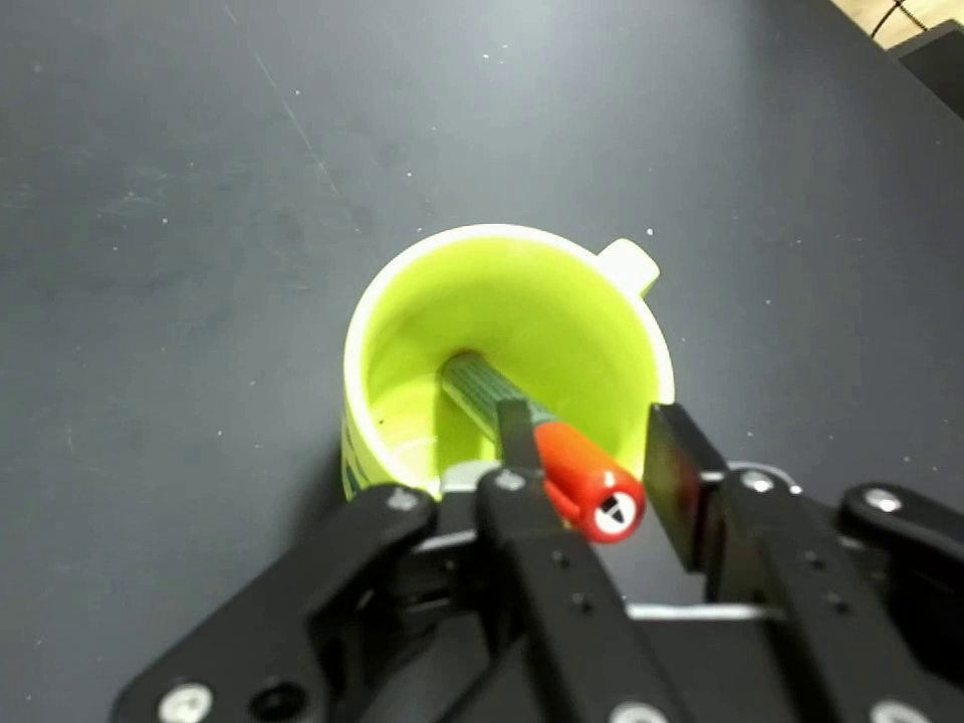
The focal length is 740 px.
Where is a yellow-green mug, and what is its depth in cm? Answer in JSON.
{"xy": [500, 292], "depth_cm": 22.7}
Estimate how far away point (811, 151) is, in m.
0.374
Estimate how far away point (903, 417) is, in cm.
31.8
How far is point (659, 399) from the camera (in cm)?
18.9
